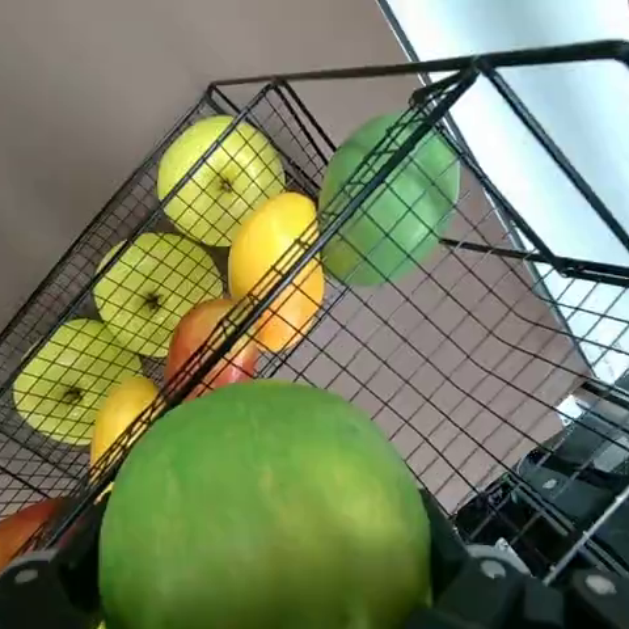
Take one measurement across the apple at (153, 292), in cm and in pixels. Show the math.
Physical span ≈ 10.5 cm
Edge pixels: (114, 335), (198, 245)
Span in the image = √((198 - 114)² + (335 - 245)²) = 123 px
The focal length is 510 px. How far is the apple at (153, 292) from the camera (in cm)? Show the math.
Distance = focal length · physical span / span in the image = 510 · 10.5 / 123 = 43.5 cm
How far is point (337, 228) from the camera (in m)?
0.152
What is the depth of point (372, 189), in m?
0.148
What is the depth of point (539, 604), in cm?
9.4
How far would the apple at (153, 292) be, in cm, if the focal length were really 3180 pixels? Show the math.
Distance = focal length · physical span / span in the image = 3180 · 10.5 / 123 = 271.5 cm
